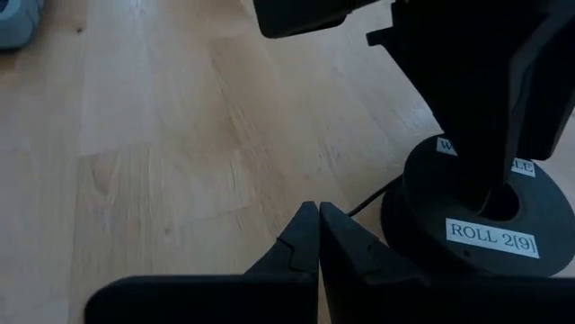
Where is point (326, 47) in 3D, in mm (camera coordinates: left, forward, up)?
(-29, 231, 92)

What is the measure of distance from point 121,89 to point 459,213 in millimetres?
204

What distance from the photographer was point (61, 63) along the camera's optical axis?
7.89 inches

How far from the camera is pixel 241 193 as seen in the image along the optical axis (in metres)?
0.151

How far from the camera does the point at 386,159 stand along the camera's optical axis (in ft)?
0.553

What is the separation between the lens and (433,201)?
12.0 cm

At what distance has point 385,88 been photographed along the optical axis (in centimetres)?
20.5

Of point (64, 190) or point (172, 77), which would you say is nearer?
point (64, 190)

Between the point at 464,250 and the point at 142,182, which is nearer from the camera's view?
the point at 464,250

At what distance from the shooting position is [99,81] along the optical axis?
193mm

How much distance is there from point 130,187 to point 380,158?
0.136m

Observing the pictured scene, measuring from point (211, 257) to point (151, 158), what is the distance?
0.067m

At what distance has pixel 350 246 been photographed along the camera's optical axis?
0.230 feet

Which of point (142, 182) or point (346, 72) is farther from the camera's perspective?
point (346, 72)

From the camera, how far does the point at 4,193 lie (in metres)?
0.142

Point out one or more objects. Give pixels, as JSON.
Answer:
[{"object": "thin black cord", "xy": [370, 200]}]

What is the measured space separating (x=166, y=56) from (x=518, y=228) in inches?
9.07

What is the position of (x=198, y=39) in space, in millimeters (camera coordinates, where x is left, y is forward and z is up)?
(72, 227, 97)
